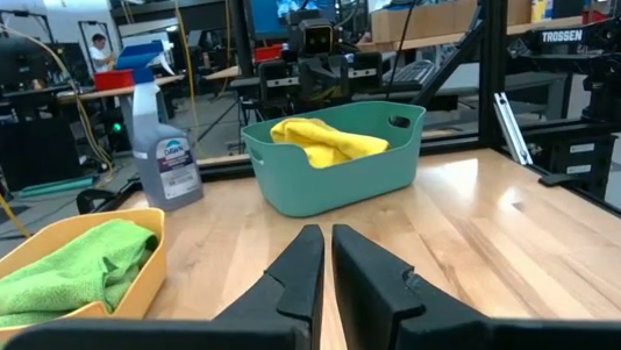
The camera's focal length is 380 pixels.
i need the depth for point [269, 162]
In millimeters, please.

542

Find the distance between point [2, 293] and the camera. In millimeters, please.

327

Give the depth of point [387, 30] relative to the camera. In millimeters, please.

2510

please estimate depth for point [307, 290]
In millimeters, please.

68

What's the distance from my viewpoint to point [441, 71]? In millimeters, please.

739

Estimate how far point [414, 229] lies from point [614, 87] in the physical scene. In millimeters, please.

588

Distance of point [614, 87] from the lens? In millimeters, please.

767

